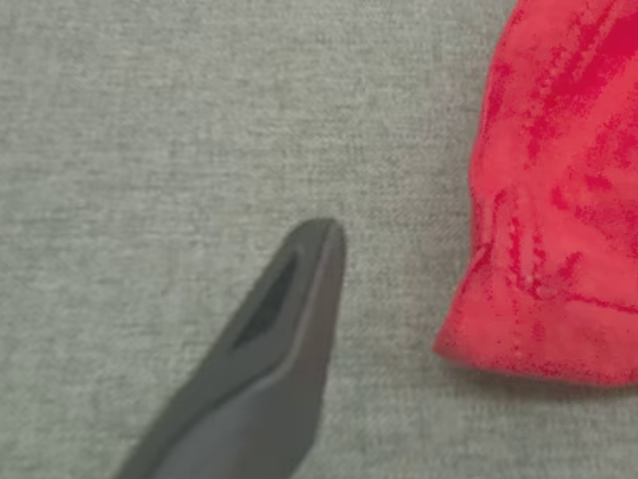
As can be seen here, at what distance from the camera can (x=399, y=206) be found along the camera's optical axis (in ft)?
0.473

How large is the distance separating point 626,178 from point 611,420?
0.041m

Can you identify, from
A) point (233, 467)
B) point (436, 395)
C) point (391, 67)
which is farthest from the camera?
point (391, 67)

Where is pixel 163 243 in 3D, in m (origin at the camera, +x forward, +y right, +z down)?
(0.143, -0.025, 0.000)

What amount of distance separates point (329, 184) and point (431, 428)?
4.9 cm

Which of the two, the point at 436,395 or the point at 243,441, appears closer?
the point at 243,441

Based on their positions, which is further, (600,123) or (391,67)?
(391,67)

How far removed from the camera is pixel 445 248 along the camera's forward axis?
0.139 metres

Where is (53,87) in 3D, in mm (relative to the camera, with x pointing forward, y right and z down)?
(166, -50, -30)

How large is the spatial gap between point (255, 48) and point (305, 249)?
0.084 meters

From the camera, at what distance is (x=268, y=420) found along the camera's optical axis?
0.260 feet

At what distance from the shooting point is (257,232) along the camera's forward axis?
0.470 ft

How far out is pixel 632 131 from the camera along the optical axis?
0.437 feet

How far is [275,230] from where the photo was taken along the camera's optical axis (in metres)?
0.143

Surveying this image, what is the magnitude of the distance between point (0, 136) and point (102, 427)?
0.203 ft

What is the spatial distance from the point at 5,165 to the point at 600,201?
0.346ft

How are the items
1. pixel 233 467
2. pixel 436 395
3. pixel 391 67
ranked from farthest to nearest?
pixel 391 67, pixel 436 395, pixel 233 467

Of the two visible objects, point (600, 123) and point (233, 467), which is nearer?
point (233, 467)

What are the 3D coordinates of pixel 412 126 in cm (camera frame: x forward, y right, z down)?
(15.5, 1.8, -2.2)

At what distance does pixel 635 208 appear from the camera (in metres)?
0.125

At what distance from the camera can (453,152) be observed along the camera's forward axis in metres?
0.150

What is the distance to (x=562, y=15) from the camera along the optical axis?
5.37 inches
